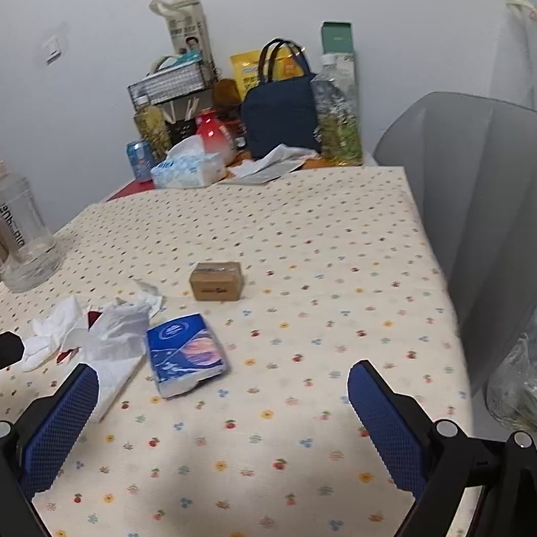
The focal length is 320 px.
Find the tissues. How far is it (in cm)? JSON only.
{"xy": [113, 333], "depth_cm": 24.1}
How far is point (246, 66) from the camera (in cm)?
72.3
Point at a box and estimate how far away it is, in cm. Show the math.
Position in the image: (216, 281)
Edges: (216, 262), (217, 301)
Apparent size = √((217 − 216)² + (301 − 262)²) = 39 px
Actual size ≈ 3.9 cm
Depth = focal length × actual size ÷ apparent size = 320 × 3.9 ÷ 39 = 32.0 cm
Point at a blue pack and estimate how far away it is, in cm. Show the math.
Position in the image: (186, 353)
Edges: (151, 366), (219, 341)
Apparent size = √((219 − 151)² + (366 − 341)²) = 72 px
Actual size ≈ 5.7 cm
Depth = focal length × actual size ÷ apparent size = 320 × 5.7 ÷ 72 = 25.3 cm
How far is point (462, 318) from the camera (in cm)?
50.5
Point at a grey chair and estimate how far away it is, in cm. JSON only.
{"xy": [478, 209], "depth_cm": 44.0}
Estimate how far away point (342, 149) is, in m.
0.555
